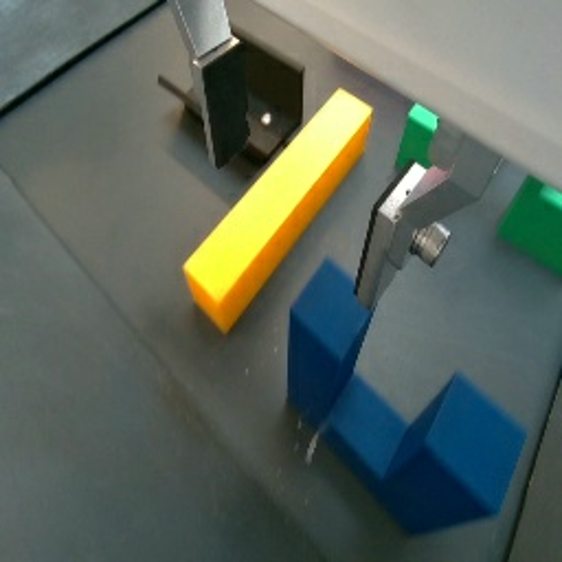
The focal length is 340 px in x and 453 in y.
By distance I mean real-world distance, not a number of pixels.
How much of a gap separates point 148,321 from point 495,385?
0.26 m

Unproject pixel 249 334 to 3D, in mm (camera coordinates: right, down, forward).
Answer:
(-20, 31, 265)

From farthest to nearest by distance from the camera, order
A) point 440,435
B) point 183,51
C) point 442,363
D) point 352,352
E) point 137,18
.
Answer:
1. point 137,18
2. point 183,51
3. point 442,363
4. point 352,352
5. point 440,435

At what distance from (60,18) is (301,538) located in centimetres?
49.0

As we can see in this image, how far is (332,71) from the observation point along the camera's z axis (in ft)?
1.30

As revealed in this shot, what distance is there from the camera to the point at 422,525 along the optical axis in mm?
183

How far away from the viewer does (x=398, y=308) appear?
271 mm

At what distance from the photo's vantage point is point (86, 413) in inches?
7.49

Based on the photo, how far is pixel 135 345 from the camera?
0.813ft

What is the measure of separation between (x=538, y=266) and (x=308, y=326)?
0.794 feet

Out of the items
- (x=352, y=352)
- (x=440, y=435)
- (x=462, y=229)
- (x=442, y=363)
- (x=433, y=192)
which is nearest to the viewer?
(x=433, y=192)

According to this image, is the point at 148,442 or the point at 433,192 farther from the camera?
the point at 148,442

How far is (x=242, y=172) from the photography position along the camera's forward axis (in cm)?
33.5

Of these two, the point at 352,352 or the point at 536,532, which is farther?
the point at 536,532

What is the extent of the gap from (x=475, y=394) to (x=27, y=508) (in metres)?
0.19

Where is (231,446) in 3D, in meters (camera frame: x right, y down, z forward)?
(-0.029, 0.085, 0.232)

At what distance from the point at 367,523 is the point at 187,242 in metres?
0.21

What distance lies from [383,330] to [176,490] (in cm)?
16.8

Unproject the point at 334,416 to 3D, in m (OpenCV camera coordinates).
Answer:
(0.036, 0.061, 0.205)

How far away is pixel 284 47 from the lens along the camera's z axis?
41.9 cm

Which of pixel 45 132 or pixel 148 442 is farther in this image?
pixel 45 132

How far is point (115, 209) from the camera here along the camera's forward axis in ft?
1.05

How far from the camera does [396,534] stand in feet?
0.68
